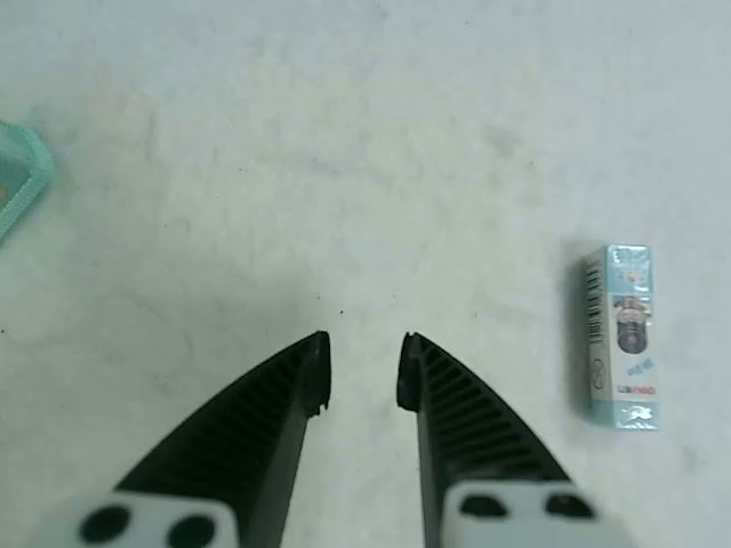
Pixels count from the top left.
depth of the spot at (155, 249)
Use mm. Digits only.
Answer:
184
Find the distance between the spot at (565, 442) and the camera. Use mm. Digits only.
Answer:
175
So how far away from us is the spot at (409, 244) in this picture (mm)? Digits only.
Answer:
186
